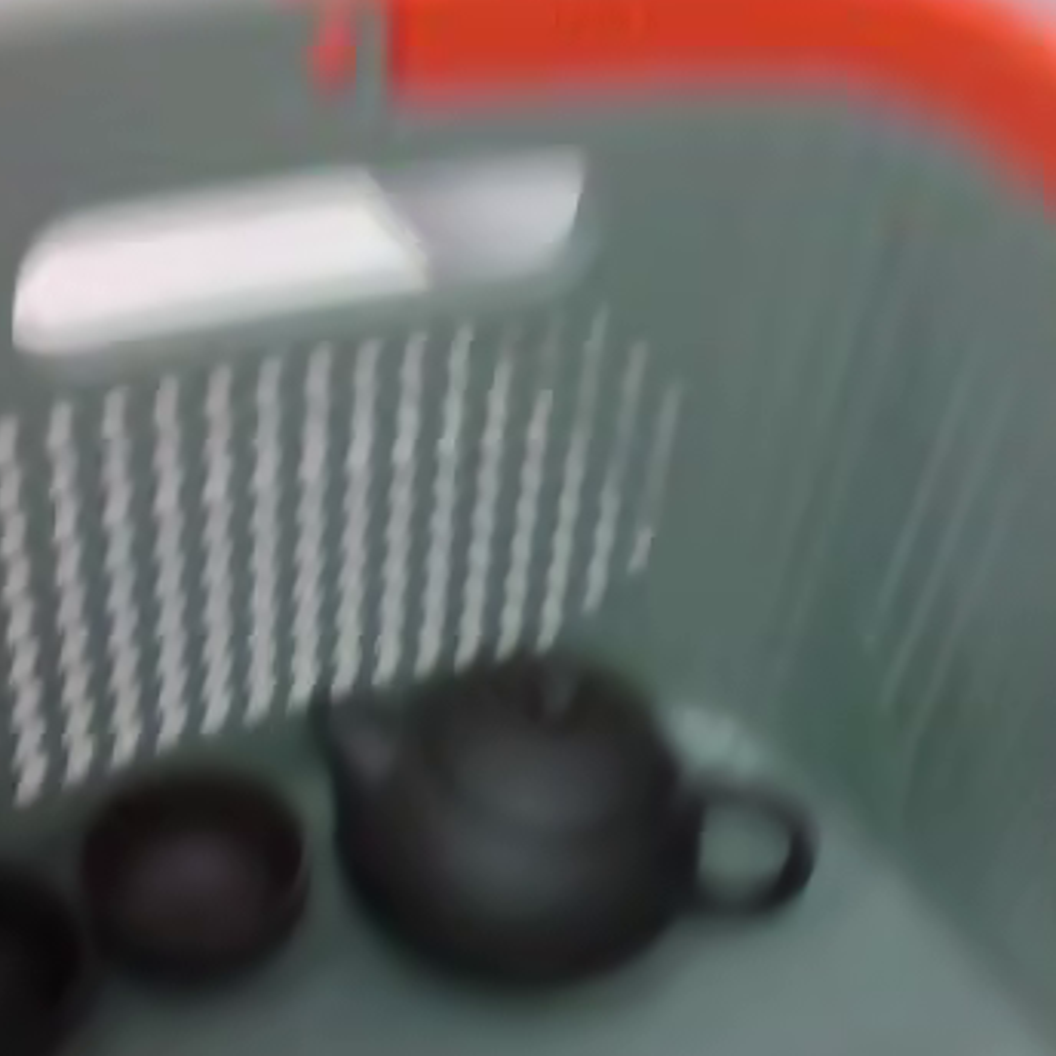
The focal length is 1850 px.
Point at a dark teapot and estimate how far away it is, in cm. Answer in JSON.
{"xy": [544, 818], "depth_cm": 37.7}
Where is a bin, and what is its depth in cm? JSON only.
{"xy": [990, 649], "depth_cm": 39.7}
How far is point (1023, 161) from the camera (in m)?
0.352
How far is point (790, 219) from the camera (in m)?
0.379
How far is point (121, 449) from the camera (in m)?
0.346
